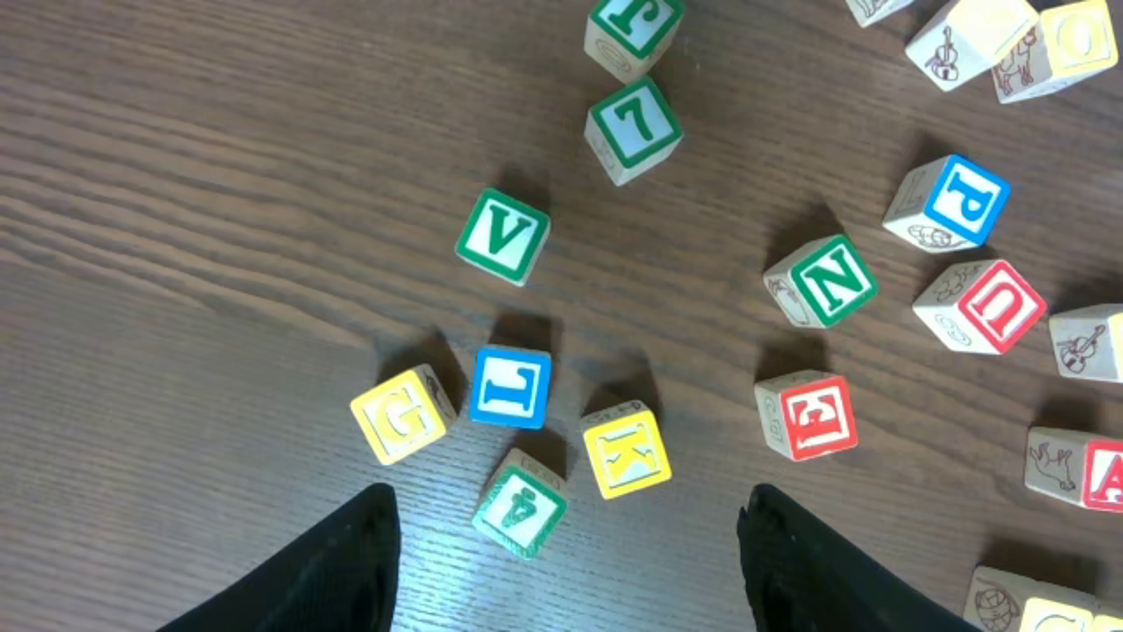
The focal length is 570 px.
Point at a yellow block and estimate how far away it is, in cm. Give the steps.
Location: (395, 406)
Edge pixels: (365, 435), (434, 398)
Span in pixels = sqrt((434 - 365)^2 + (435 - 398)^2) = 78 px
Actual span ≈ 3.2 cm
Depth = focal length * actual span / span in pixels = 570 * 3.2 / 78 = 23.4 cm
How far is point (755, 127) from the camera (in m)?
0.266
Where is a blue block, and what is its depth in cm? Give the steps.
Location: (513, 369)
Edge pixels: (505, 426), (515, 349)
Span in pixels = sqrt((515 - 505)^2 + (426 - 349)^2) = 78 px
Actual span ≈ 3.1 cm
Depth = focal length * actual span / span in pixels = 570 * 3.1 / 78 = 22.7 cm
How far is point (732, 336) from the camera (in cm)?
26.5
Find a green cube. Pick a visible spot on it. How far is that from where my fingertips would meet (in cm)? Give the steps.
Where the fingertips would meet: at (560, 518), depth ≈ 9.5 cm
Green cube: at (504, 236), depth ≈ 23.2 cm
Ahead = object depth - fingertip depth = 23.2 - 9.5 = 13.7 cm
Right of the fingertips ≈ -2.4 cm
Down from the fingertips ≈ -6.6 cm
Straight-line distance = sqrt(ahead^2 + right^2 + down^2) = sqrt(13.7^2 + (-2.4)^2 + (-6.6)^2) = 15.4 cm
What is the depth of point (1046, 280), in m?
0.270
